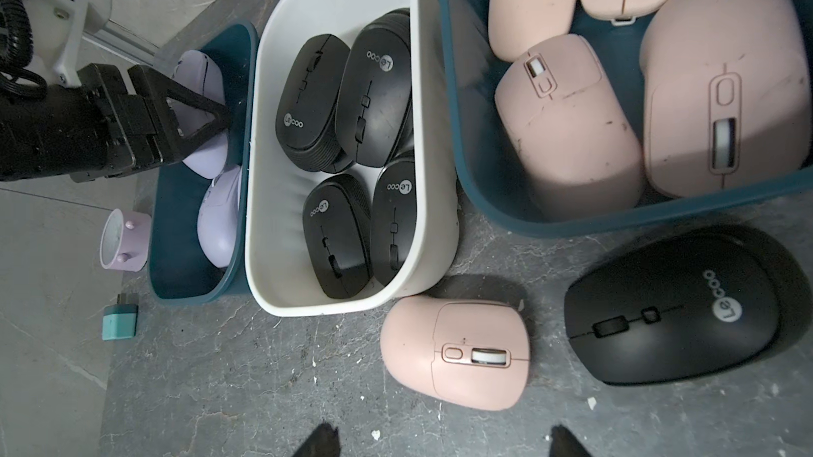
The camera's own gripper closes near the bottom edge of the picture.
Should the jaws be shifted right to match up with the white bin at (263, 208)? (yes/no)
no
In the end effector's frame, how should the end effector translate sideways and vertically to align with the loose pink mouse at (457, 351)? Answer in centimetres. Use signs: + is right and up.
0.5, -4.8
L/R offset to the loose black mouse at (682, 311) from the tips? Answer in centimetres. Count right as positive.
10.1
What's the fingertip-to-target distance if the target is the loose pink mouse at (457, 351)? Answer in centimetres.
9.8
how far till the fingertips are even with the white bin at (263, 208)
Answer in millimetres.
187
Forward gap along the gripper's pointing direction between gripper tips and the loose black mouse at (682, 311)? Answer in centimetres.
5.8
